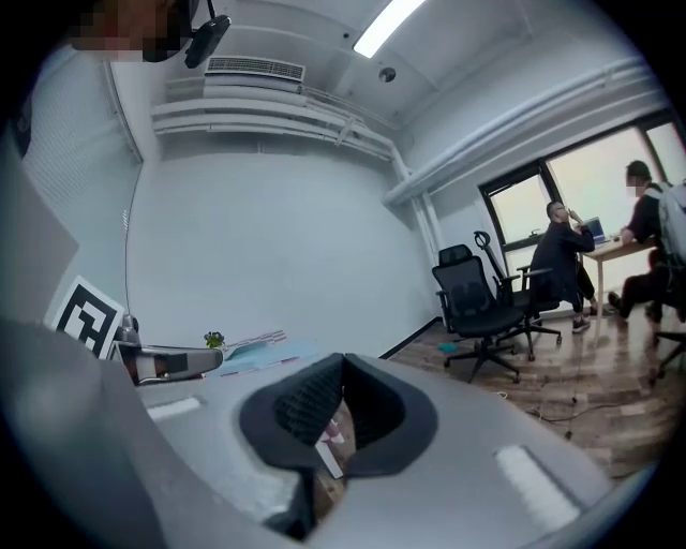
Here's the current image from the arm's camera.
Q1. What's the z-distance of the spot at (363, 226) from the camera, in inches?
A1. Approximately 74.5 inches.

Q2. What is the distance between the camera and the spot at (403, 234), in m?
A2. I'd estimate 2.246 metres.

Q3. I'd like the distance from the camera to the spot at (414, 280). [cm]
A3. 217.9 centimetres.

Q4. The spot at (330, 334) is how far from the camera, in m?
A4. I'd estimate 1.464 metres.

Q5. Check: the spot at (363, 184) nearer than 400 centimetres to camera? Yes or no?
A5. yes

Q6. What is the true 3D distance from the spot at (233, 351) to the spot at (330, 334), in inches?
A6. The distance is about 35.3 inches.

